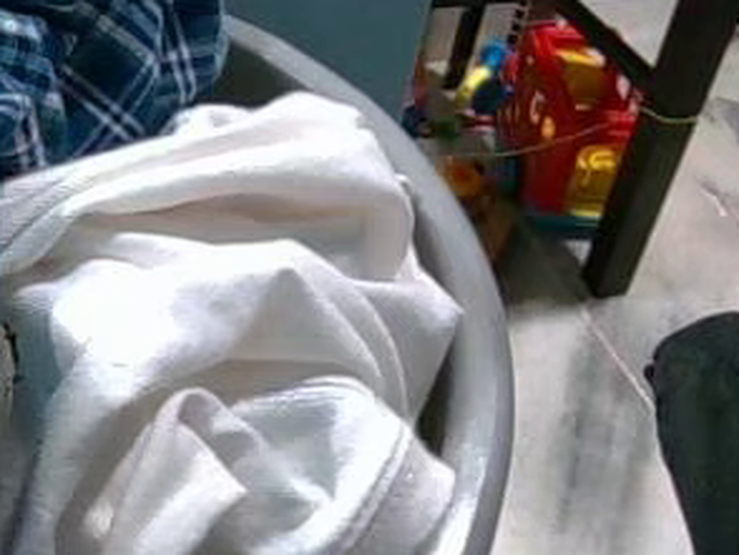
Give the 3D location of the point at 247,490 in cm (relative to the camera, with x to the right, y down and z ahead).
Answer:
(-1.9, 3.3, 15.3)

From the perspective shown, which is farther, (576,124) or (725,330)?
(576,124)

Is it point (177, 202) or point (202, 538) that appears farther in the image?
point (177, 202)

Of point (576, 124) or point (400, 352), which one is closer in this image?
point (400, 352)

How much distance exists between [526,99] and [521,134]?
3.8 cm

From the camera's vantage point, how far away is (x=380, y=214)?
0.691ft

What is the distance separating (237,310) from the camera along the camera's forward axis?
0.530ft

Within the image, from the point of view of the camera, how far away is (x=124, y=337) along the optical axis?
147 millimetres

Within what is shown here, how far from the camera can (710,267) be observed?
3.745ft

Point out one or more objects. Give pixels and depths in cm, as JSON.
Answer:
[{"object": "white cloth", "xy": [207, 387], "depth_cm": 15.7}]

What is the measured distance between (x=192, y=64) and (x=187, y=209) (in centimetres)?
7.6

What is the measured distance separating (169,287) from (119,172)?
26mm

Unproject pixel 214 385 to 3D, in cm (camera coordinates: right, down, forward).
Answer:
(-2.4, 1.7, 15.8)

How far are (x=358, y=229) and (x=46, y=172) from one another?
6.6cm

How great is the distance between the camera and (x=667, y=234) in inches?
46.24

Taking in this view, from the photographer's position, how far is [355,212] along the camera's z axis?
205 millimetres

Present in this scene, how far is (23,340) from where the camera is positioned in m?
0.15

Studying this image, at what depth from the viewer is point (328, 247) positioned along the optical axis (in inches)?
7.78
